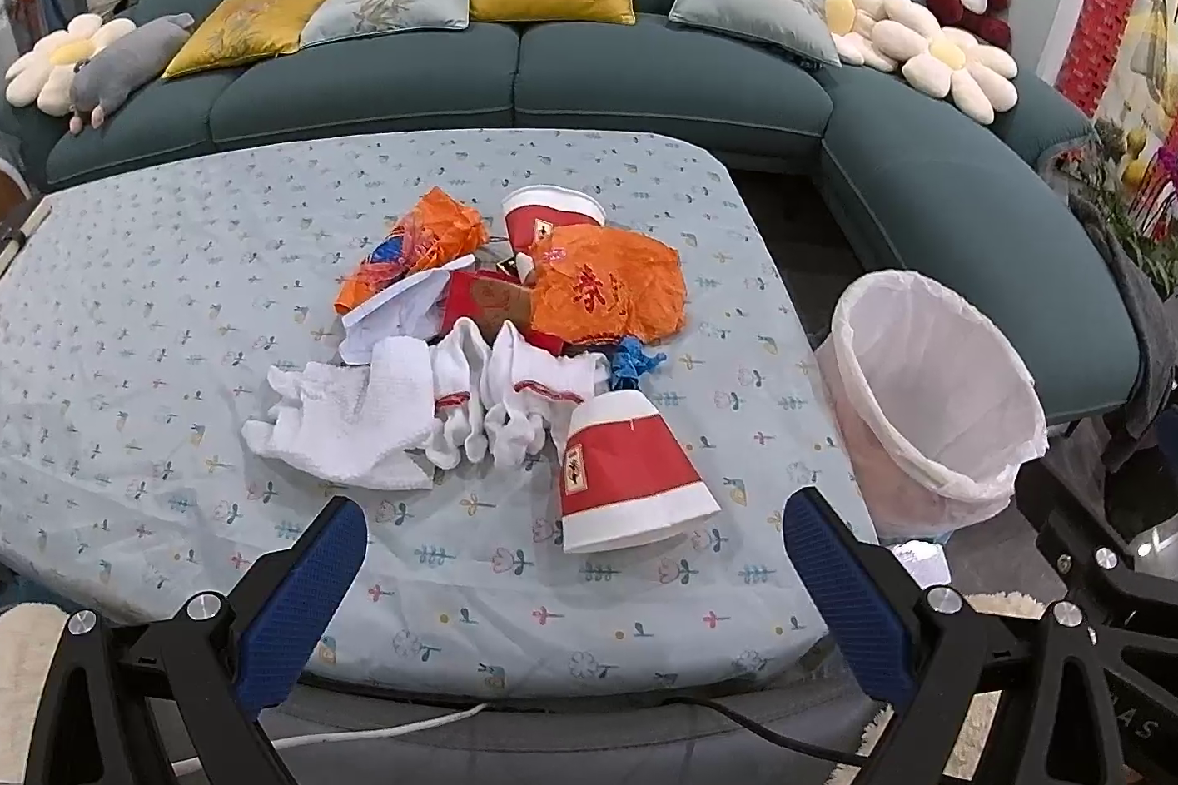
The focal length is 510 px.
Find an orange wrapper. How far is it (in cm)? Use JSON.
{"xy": [603, 287], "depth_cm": 36.0}
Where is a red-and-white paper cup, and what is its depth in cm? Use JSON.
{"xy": [631, 486], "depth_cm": 27.2}
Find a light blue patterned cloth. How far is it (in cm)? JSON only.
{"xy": [483, 583], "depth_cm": 26.6}
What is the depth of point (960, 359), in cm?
43.7
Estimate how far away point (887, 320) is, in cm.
46.1
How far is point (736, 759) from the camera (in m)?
0.20
